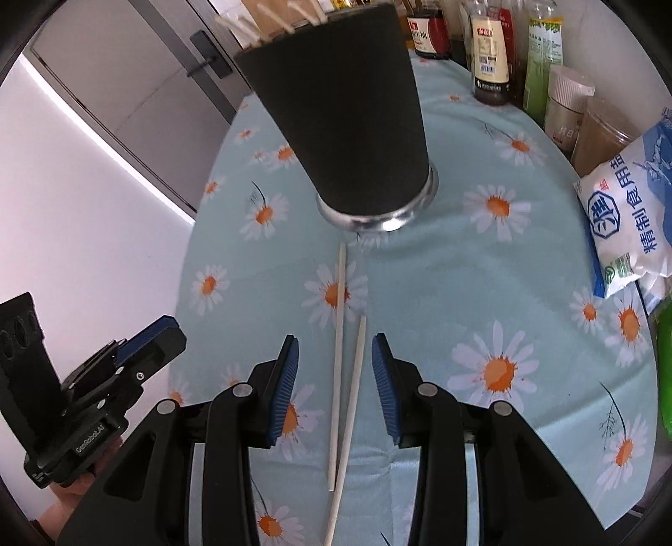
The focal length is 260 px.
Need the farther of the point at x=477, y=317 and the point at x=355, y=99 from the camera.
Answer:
point at x=477, y=317
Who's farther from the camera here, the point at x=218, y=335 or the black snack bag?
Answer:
Can't see any black snack bag.
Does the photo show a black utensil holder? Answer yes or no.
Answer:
Yes.
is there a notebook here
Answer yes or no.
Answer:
No.
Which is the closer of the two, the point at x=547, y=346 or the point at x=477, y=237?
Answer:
point at x=547, y=346
